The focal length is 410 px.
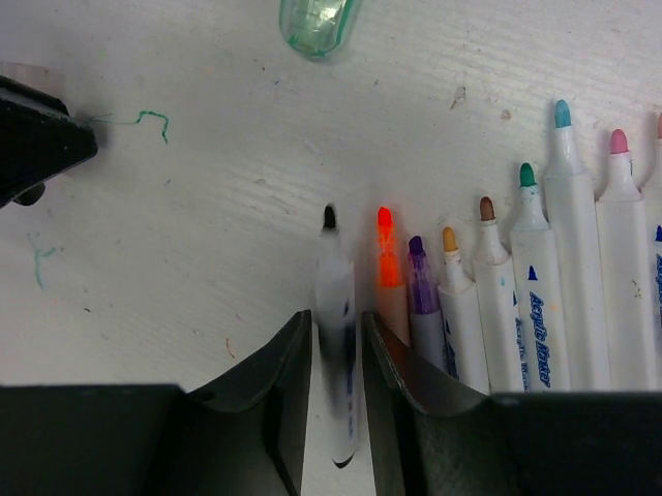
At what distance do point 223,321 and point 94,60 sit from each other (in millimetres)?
109

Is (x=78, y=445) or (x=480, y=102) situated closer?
(x=78, y=445)

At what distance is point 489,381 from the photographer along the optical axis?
13.9 cm

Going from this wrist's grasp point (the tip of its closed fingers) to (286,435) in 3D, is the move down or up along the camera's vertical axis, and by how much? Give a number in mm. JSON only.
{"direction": "down", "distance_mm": 21}

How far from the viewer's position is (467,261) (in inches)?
5.26

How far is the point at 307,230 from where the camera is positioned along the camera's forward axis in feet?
0.48

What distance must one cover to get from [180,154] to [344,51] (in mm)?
70

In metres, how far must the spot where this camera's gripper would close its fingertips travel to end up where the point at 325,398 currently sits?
0.04

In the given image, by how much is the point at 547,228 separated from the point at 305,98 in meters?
0.09

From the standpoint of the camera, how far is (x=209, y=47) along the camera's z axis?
13.6cm

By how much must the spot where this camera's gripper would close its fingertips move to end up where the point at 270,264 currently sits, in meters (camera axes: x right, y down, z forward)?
(-0.025, -0.014, 0.005)

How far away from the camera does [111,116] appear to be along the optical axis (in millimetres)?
152

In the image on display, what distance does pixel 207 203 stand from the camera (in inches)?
6.02

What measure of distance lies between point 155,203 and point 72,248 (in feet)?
0.16

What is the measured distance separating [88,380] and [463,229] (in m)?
0.19

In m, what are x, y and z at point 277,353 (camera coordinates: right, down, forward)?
(-0.015, 0.024, 0.100)

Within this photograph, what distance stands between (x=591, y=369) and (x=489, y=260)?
0.153ft

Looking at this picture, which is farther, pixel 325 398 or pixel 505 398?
pixel 325 398

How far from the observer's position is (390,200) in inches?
5.38

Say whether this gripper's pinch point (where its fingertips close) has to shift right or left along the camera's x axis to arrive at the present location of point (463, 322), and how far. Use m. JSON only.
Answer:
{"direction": "right", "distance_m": 0.043}

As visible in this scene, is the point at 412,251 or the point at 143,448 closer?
the point at 143,448

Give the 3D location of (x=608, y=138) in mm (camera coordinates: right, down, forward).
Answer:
(78, -33, 116)

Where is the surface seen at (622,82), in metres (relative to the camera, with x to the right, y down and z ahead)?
(0.079, -0.048, 0.112)

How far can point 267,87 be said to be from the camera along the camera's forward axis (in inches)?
5.32

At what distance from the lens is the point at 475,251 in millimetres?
132

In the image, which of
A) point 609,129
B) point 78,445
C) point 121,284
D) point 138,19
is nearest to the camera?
point 78,445

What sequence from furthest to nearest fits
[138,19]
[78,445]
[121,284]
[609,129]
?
[121,284] → [138,19] → [609,129] → [78,445]
